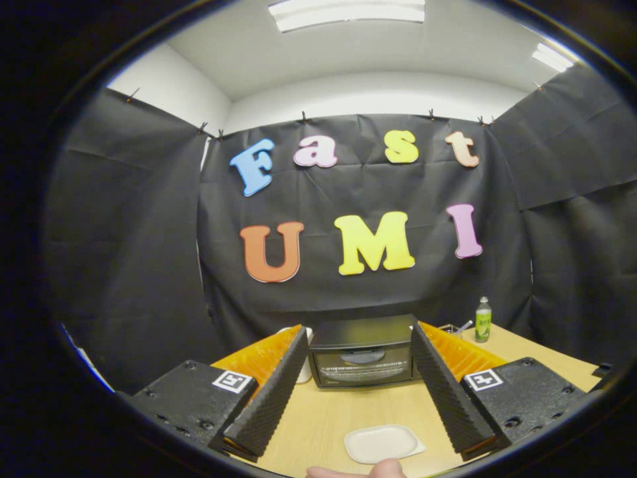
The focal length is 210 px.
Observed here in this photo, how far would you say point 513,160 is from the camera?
31.42 inches

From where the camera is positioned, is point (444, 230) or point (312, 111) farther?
point (312, 111)

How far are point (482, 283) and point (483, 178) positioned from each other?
666mm

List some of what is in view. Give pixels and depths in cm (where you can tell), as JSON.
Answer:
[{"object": "closed toaster oven", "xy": [363, 350], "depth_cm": 45.0}, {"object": "white plate", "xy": [381, 443]}]

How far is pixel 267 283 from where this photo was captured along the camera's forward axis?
938 millimetres

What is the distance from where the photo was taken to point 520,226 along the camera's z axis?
2.546 ft

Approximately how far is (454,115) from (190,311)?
2111 millimetres

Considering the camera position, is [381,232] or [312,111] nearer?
[381,232]

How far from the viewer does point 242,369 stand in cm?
8.3

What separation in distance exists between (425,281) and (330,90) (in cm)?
163.8

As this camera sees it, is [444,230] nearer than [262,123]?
Yes

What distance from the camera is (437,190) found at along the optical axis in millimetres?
932

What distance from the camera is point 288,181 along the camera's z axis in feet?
3.378

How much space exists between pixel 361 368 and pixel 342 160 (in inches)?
40.26

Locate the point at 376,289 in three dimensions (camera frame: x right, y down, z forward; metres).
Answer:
(0.245, 0.249, 0.873)

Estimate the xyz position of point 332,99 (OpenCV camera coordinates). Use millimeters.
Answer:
(31, -1151, 1214)

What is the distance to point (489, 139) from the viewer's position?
90.6 cm

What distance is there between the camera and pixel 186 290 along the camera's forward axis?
0.832m
